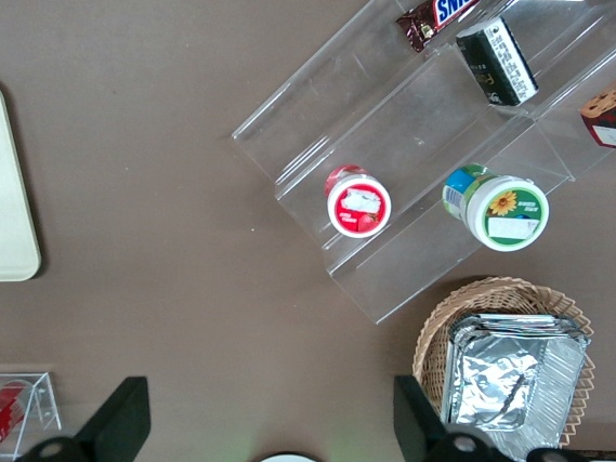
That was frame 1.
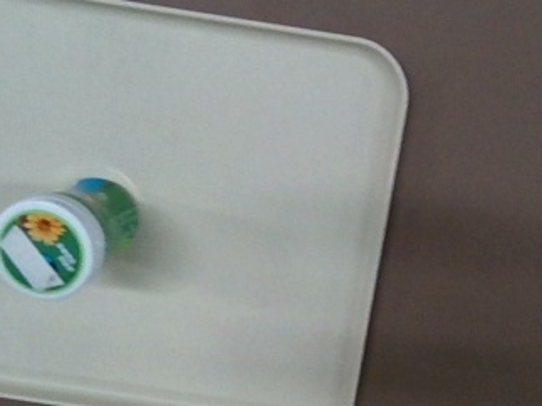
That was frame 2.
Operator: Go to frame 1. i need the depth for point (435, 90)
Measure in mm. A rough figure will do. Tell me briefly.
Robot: 498 mm from the camera.
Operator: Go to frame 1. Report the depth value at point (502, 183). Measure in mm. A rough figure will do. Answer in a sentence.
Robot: It's roughly 301 mm from the lens.
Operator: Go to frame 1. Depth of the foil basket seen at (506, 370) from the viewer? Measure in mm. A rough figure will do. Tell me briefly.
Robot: Maybe 539 mm.
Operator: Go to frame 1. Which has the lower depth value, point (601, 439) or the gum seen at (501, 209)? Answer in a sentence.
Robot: The gum seen at (501, 209) is nearer the lens.
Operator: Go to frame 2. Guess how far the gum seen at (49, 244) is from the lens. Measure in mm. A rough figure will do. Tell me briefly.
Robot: Around 340 mm.
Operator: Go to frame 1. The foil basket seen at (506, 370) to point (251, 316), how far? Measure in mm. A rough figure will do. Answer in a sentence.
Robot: I'd say 344 mm.
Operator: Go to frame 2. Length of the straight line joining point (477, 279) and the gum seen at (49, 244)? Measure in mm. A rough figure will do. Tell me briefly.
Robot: approx 260 mm
